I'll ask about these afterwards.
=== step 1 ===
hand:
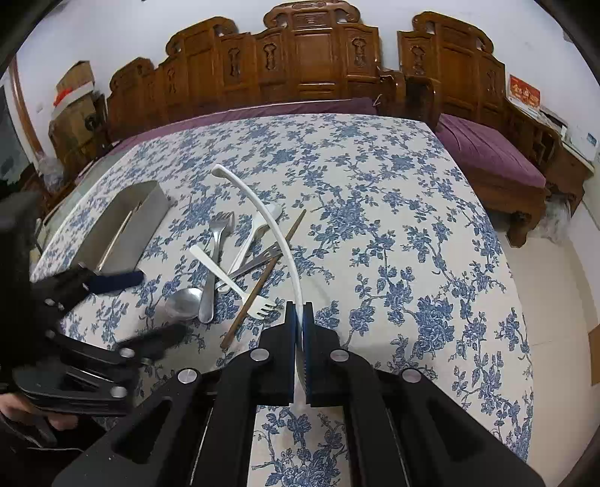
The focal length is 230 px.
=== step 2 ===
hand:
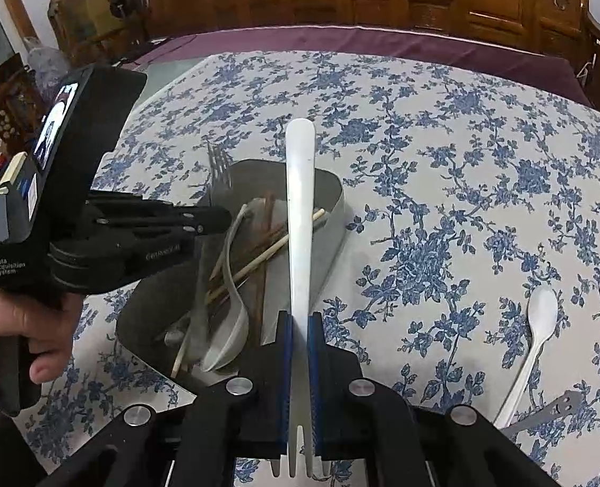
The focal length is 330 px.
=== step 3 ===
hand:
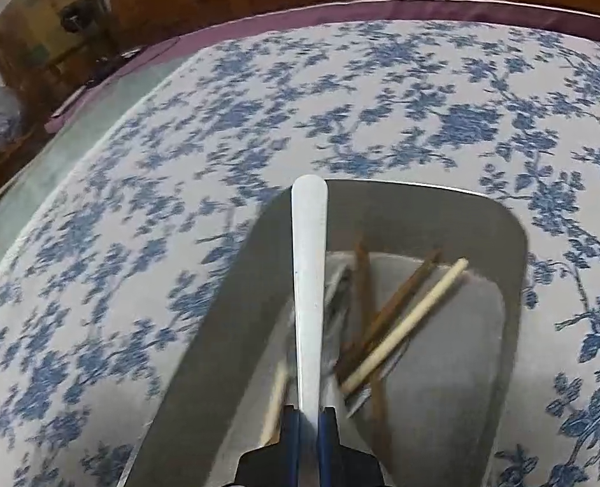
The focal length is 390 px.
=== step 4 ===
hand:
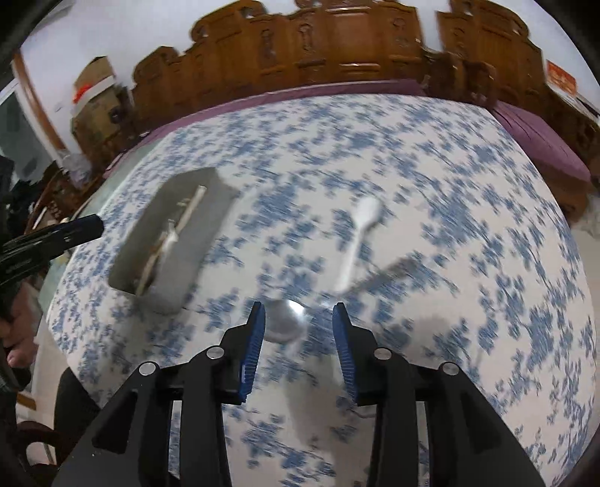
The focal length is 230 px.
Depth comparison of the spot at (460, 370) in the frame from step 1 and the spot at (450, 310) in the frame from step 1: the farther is the spot at (450, 310) in the frame from step 1.
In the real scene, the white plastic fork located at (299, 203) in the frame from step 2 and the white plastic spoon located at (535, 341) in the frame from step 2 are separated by 8.3 inches, point to point.
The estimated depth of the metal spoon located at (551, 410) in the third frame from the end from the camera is 6.7 inches.
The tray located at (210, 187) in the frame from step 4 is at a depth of 11.0 inches.
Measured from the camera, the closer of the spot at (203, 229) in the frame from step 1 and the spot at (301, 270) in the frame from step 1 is the spot at (301, 270) in the frame from step 1.
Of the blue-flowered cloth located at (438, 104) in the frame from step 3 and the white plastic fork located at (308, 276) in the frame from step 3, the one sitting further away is the blue-flowered cloth.
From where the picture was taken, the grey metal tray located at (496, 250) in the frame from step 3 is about 6.5 inches away.
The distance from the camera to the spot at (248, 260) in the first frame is 10.9 inches.
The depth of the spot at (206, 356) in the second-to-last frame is 6.3 inches.
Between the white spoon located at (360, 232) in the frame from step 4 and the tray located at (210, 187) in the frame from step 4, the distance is 7.8 inches.
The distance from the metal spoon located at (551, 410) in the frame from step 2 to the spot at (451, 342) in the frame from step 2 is 4.2 inches.
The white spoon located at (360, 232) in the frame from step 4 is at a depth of 9.2 inches.
